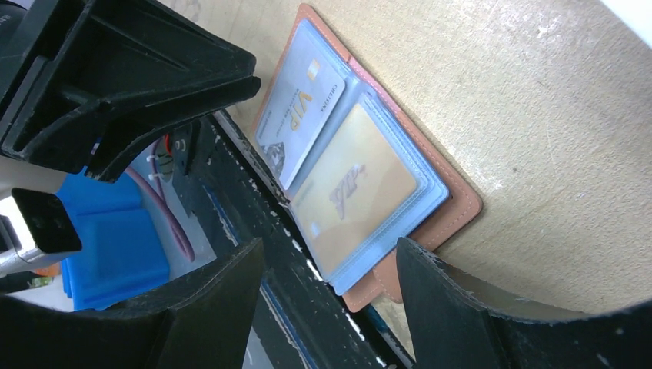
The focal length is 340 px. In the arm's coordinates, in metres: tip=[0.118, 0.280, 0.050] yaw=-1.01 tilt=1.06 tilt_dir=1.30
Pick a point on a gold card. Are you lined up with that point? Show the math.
Gold card: at (358, 184)
Where the gripper would land, going straight down: (372, 237)
Offset right in the picture ≈ -0.010 m
Offset up in the picture ≈ 0.025 m
Picture right, in the arm's axes = (cos(yaw), sin(yaw)) = (cos(-1.01), sin(-1.01)) = (0.532, -0.847)
Picture up, in the arm's axes = (-sin(yaw), cos(yaw)) = (0.847, 0.532)
Move = offset right × picture right + offset up × picture up = -0.010 × (0.532, -0.847) + 0.025 × (0.847, 0.532) = (0.016, 0.022) m
Target = tip + move = (0.118, 0.280) + (0.016, 0.022) = (0.134, 0.302) m
Length of the move = √(0.016² + 0.022²) = 0.027 m
Lined up (within 0.02 m)? 0.027 ≥ 0.02, so no
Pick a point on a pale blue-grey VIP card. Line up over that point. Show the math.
Pale blue-grey VIP card: at (308, 84)
Where the gripper would land, going straight down: (372, 237)
Offset right in the picture ≈ -0.050 m
Offset up in the picture ≈ 0.081 m
Picture right, in the arm's axes = (cos(yaw), sin(yaw)) = (cos(-1.01), sin(-1.01)) = (0.532, -0.847)
Picture up, in the arm's axes = (-sin(yaw), cos(yaw)) = (0.847, 0.532)
Move = offset right × picture right + offset up × picture up = -0.050 × (0.532, -0.847) + 0.081 × (0.847, 0.532) = (0.042, 0.085) m
Target = tip + move = (0.118, 0.280) + (0.042, 0.085) = (0.160, 0.365) m
Length of the move = √(0.042² + 0.085²) = 0.095 m
Lined up before moving (within 0.02 m)? 0.095 ≥ 0.02, so no
